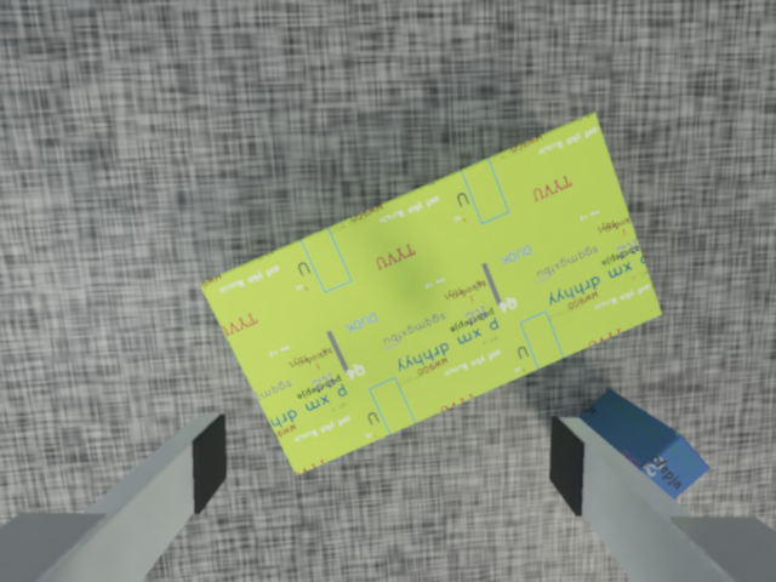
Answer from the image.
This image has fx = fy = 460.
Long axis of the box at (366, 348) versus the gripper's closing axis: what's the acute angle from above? ~24 degrees.
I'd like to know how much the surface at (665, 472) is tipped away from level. ~0 degrees.
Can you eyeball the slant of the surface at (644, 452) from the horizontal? ~90 degrees.
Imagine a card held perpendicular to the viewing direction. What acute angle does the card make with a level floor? ~9 degrees.
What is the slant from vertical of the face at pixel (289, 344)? ~90 degrees.
